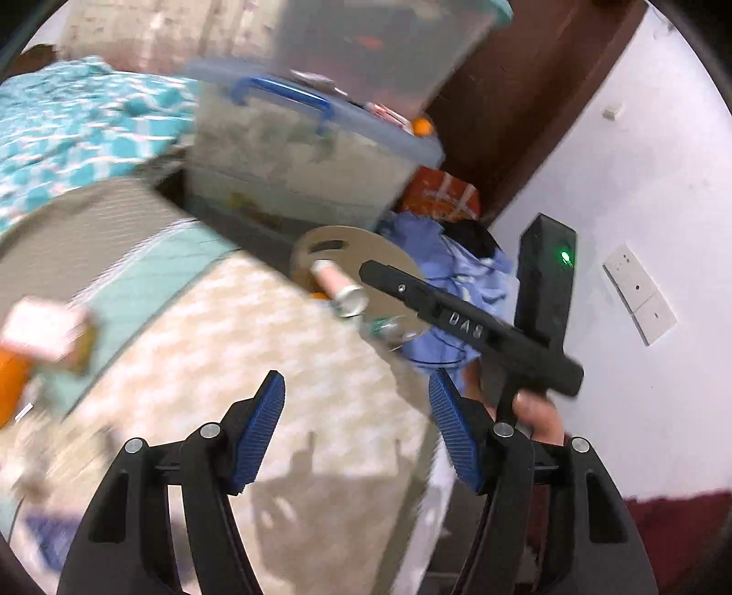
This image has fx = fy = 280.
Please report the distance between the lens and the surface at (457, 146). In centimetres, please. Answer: 94.3 cm
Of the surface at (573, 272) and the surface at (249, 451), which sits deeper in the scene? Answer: the surface at (573, 272)
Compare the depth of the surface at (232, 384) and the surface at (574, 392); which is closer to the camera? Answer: the surface at (574, 392)
